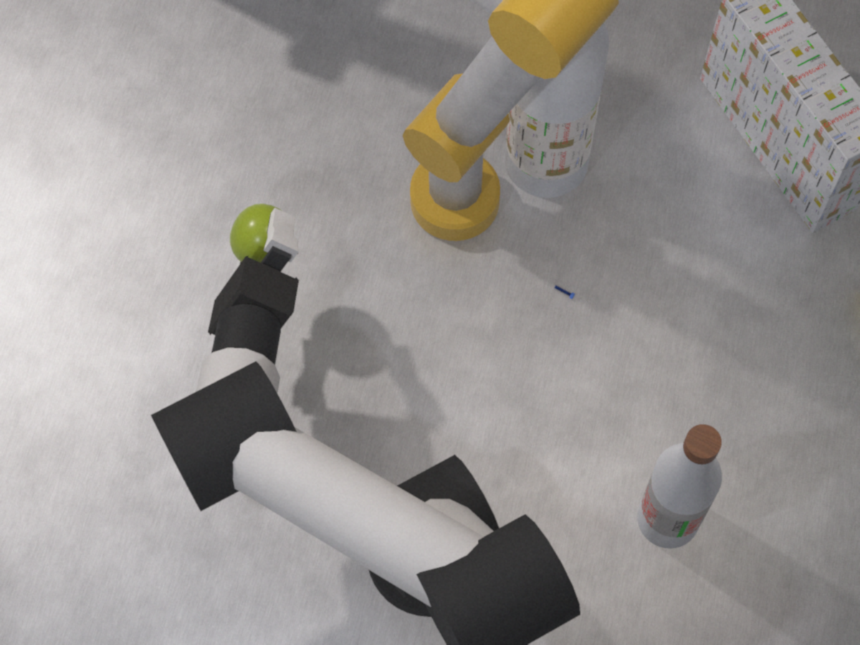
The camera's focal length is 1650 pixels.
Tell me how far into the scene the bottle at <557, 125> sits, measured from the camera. ~5.2 feet
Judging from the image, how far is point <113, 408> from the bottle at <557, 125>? ~1.7 feet
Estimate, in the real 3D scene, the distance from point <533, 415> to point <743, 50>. ~1.4 feet
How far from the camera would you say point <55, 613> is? ~5.1 feet
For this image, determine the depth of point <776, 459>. ~5.3 feet
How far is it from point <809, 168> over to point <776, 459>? ~1.0 feet
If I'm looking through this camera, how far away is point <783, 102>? ~5.3 feet
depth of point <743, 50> ~5.4 feet
